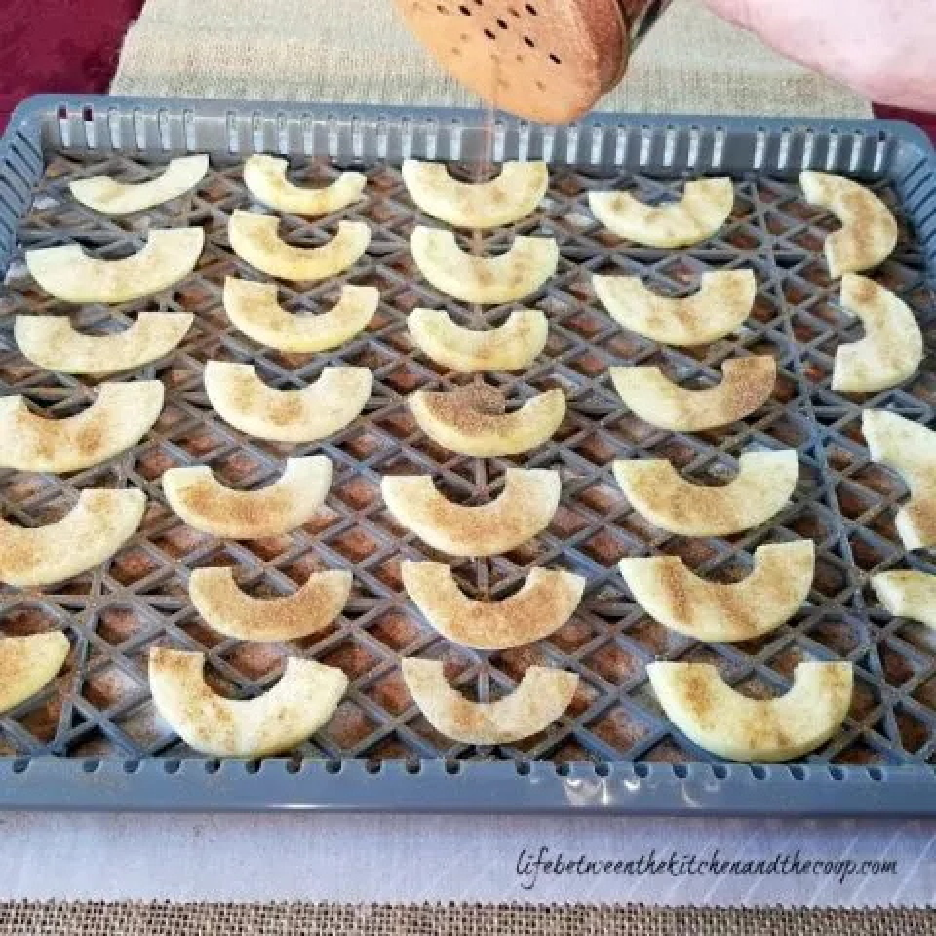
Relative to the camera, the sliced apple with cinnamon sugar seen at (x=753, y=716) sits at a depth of 660mm.
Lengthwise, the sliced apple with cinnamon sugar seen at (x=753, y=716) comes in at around 67mm.
